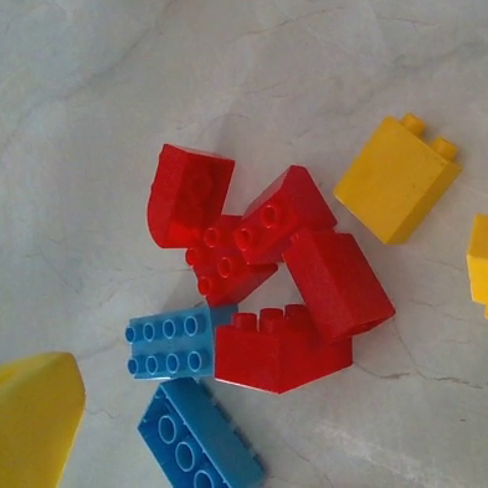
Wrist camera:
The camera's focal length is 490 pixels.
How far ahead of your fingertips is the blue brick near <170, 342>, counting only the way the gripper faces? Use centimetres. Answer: 11.1 centimetres.
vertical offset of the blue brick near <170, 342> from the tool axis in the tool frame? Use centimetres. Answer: 9.7 centimetres down.
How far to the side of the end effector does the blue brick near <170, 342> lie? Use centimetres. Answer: 7.2 centimetres left.
